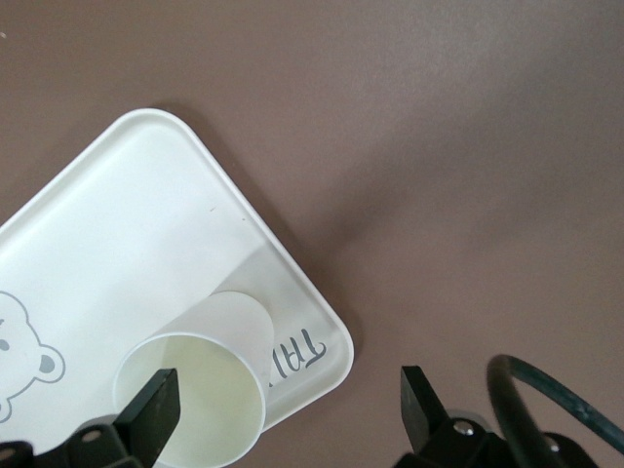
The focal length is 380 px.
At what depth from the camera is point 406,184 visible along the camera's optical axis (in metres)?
0.235

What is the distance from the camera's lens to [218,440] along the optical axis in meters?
0.198

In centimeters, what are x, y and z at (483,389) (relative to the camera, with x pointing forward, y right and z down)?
(26.0, 11.7, 10.7)

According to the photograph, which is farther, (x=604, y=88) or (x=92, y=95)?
(x=92, y=95)

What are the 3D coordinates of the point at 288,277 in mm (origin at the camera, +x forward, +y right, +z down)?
(251, -17, 28)

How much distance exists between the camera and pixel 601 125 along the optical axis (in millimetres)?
220

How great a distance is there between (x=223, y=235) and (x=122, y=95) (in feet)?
0.357

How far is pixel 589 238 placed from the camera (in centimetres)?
23.4

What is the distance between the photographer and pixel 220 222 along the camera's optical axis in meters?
0.247

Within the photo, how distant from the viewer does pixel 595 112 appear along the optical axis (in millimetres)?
218

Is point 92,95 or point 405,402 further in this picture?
point 92,95

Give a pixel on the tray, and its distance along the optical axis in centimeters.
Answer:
[117, 214], 25.0 centimeters

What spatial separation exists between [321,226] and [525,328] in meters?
0.151

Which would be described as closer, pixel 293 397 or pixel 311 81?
pixel 311 81

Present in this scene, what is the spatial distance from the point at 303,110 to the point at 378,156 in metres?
0.054

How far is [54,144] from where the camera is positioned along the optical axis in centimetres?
24.7

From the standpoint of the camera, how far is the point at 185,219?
0.248 metres
